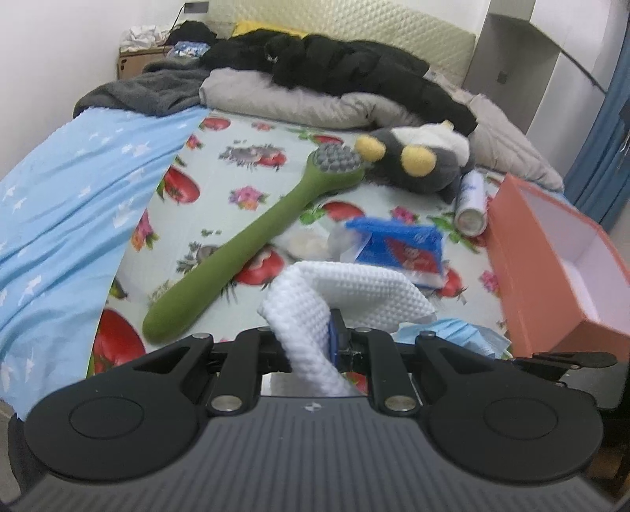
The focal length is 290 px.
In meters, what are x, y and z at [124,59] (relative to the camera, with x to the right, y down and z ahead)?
(-1.119, -1.107, 1.196)

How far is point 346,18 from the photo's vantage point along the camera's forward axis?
4.777 feet

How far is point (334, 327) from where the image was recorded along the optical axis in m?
0.122

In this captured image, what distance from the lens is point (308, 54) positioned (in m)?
0.639

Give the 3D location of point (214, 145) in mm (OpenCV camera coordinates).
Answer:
(-186, -188, 503)

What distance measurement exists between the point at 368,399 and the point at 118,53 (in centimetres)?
200.5

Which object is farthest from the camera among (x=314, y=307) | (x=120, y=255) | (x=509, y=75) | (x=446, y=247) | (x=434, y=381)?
(x=509, y=75)

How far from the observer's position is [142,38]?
1.163 m

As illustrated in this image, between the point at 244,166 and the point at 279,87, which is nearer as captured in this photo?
the point at 244,166

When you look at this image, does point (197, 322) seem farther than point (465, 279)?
No

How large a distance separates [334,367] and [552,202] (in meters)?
0.586

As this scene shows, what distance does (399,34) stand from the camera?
59.30 inches

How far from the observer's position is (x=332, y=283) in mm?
146

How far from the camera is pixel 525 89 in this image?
4.931 ft

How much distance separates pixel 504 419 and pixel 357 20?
206.9cm

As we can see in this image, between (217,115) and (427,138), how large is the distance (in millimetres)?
467

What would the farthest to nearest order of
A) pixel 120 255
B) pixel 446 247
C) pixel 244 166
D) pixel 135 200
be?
pixel 244 166
pixel 446 247
pixel 135 200
pixel 120 255

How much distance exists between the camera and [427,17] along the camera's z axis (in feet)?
4.624

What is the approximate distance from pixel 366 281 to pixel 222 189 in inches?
13.06

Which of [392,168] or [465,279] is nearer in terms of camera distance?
[465,279]

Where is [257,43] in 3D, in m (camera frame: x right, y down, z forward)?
(-0.187, -0.672, 0.789)

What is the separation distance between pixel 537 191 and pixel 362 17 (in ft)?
5.586

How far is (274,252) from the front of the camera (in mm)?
352
